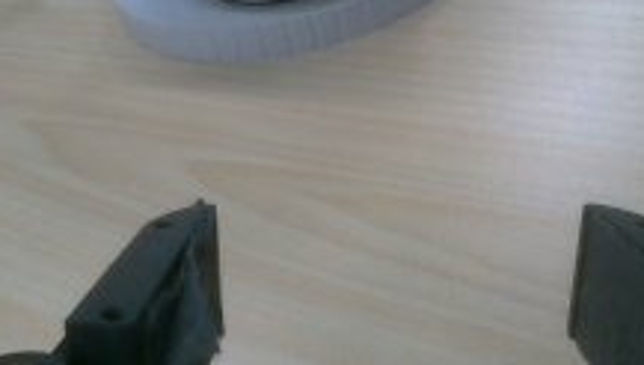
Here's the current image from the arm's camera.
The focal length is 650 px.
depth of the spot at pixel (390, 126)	21.3 cm
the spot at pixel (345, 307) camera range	16.0 cm
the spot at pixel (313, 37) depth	25.8 cm
